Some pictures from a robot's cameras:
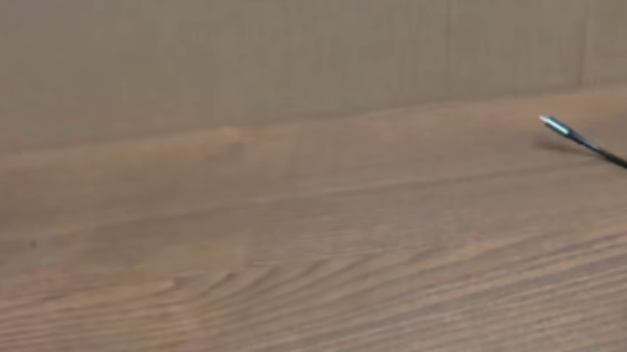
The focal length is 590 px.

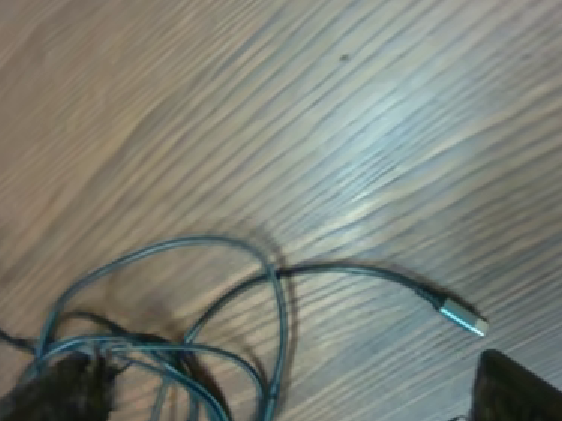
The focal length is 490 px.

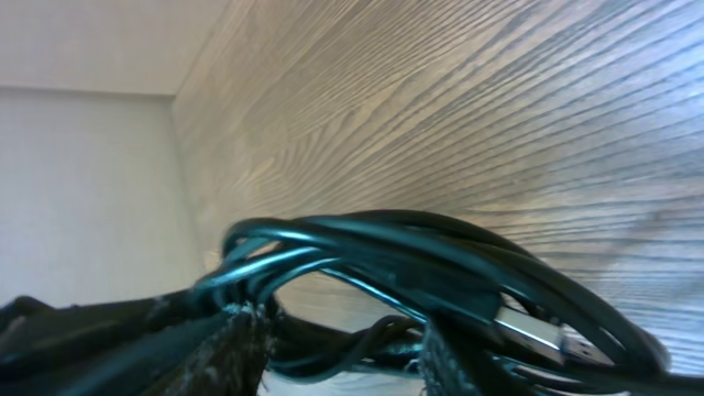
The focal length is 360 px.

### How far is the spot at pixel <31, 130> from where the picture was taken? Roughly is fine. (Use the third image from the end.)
635 mm

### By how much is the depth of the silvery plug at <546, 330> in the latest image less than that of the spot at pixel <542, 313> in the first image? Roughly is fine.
238 mm

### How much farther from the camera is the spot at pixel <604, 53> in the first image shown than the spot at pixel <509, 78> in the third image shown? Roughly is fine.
365 mm

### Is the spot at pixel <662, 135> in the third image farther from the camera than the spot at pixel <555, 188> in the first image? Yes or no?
No

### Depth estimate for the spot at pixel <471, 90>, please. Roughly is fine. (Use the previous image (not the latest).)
258 mm

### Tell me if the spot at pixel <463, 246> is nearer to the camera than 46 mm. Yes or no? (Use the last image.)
No

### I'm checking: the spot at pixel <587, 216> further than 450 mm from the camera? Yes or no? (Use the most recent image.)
No

